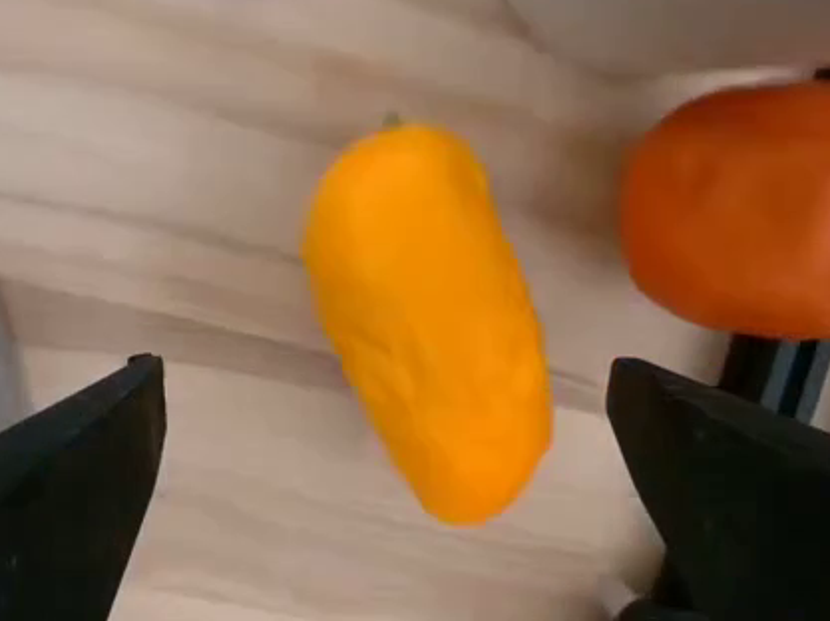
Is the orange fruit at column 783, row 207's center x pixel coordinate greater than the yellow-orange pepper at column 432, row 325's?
yes
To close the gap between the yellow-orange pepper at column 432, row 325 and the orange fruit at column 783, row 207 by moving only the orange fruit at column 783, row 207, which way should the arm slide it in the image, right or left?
left
